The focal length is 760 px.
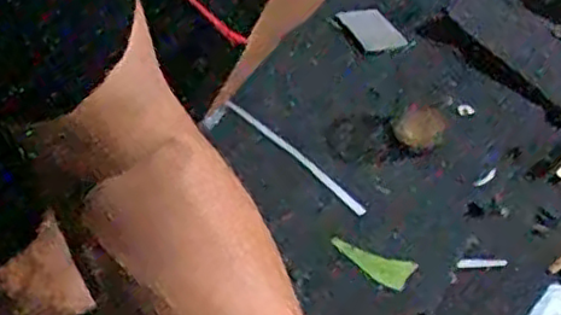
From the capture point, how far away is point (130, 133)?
35.7 cm

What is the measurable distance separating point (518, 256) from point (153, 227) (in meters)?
0.431

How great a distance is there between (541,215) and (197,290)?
46.2 centimetres

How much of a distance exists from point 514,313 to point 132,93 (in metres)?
0.432

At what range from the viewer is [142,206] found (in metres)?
0.352

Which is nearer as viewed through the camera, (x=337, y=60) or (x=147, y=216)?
(x=147, y=216)

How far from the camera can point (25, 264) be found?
542mm

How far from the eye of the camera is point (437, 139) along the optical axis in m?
0.780

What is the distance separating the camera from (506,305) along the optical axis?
2.156 feet

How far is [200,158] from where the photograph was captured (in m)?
0.363

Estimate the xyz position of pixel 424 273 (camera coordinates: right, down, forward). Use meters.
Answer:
(0.127, 0.102, 0.672)

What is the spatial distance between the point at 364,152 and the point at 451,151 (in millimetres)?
89

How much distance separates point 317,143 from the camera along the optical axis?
2.613 ft

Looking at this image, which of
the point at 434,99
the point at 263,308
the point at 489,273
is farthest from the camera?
the point at 434,99

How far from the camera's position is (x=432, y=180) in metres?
0.757

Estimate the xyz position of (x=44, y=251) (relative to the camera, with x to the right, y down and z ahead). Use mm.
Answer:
(-160, 64, 538)

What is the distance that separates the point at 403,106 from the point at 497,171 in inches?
4.88

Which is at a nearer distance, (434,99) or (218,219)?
(218,219)

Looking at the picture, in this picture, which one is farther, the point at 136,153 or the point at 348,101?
the point at 348,101

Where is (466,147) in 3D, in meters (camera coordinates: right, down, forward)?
(0.190, -0.010, 0.769)

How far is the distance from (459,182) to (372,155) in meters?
0.095

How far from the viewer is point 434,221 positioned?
0.722 meters

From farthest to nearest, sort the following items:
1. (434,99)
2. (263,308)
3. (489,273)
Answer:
(434,99) > (489,273) > (263,308)
